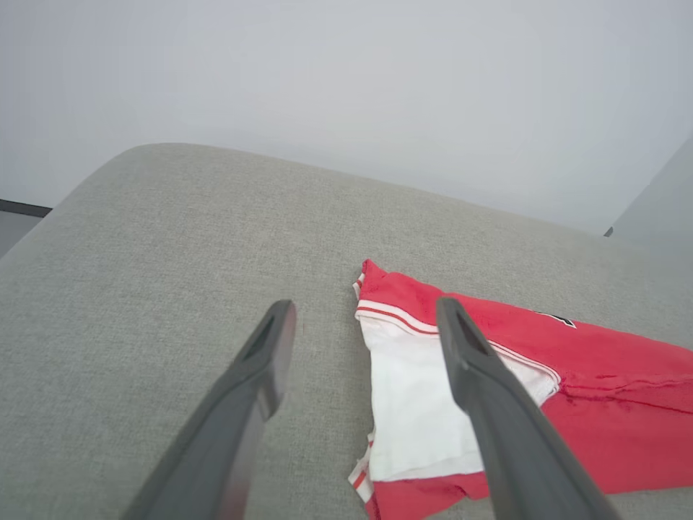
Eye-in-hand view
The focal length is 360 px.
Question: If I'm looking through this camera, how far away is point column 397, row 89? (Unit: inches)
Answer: Approx. 22.7 in

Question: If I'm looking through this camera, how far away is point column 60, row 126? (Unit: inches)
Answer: Approx. 27.0 in

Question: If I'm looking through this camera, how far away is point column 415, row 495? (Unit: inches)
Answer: Approx. 8.2 in

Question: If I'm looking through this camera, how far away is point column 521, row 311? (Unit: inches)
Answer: Approx. 12.3 in

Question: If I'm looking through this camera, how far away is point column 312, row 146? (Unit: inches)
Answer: Approx. 26.2 in

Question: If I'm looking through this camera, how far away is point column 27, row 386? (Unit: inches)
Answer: Approx. 9.2 in

